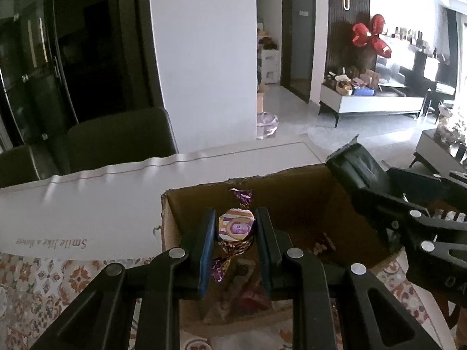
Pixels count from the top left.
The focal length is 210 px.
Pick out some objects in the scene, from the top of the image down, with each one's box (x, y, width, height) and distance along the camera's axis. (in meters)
red balloon: [371, 14, 14, 21], 1.661 m
red balloon: [352, 23, 20, 24], 1.736 m
red balloon: [372, 37, 20, 22], 1.656 m
white storage drawer: [260, 50, 19, 21], 3.092 m
white storage drawer: [261, 68, 18, 16], 3.264 m
brown cardboard box: [257, 83, 12, 30], 1.827 m
blue box: [352, 87, 23, 9], 1.861 m
dark chair: [68, 108, 110, 64], 0.548 m
white plastic bag: [257, 112, 22, 27], 1.647 m
brown cardboard box: [162, 165, 231, 172], 0.283 m

